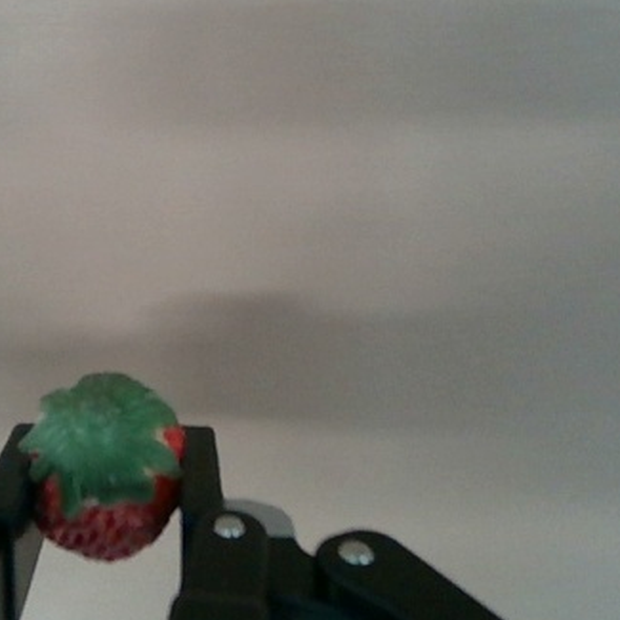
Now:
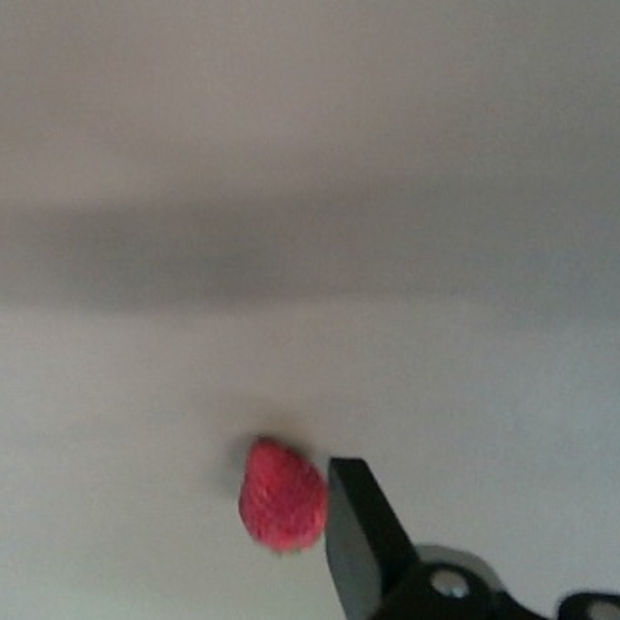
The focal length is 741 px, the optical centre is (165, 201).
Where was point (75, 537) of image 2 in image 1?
out of view
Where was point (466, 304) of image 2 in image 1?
out of view
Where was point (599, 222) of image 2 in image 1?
out of view
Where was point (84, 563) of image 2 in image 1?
out of view
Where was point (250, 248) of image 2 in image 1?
out of view
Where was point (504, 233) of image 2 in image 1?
out of view
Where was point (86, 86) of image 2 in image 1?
out of view
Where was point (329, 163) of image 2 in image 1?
out of view
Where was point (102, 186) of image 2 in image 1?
out of view
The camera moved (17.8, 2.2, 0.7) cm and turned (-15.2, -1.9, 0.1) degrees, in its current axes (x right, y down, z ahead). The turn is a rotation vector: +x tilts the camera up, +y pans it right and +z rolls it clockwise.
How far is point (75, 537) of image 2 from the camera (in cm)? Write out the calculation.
Match in image 1: out of view, so can't triangulate
Depth by eye ≈ 30.7 cm
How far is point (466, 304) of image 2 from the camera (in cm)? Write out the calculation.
Match in image 1: out of view, so can't triangulate
Depth by eye ≈ 21.5 cm
